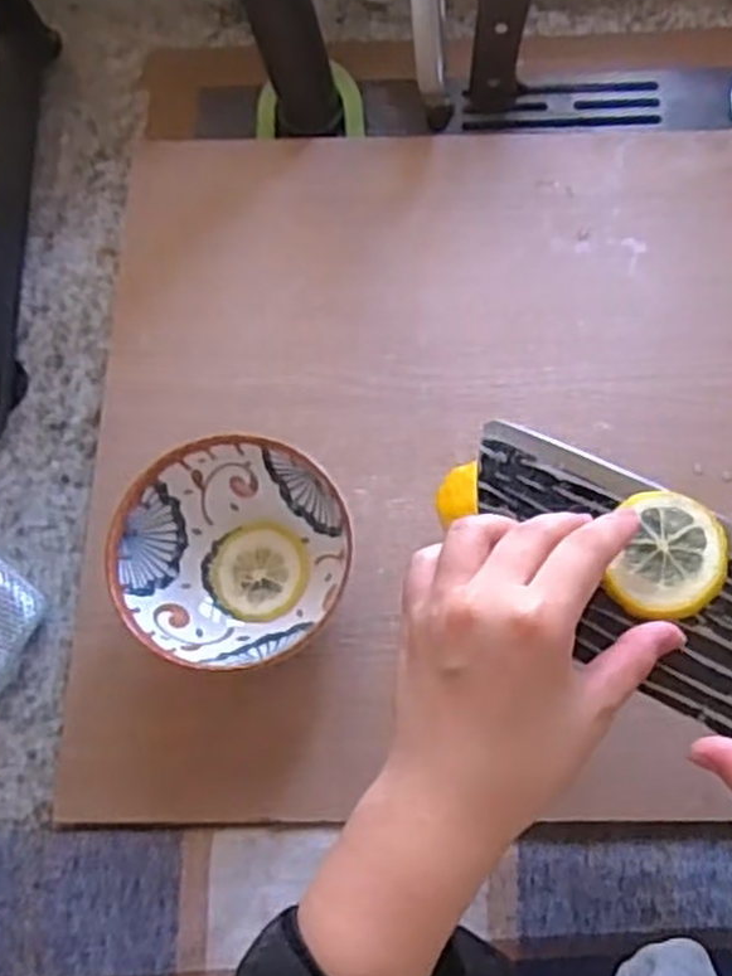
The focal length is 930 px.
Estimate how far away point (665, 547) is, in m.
0.370
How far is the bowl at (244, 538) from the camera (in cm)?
45.7
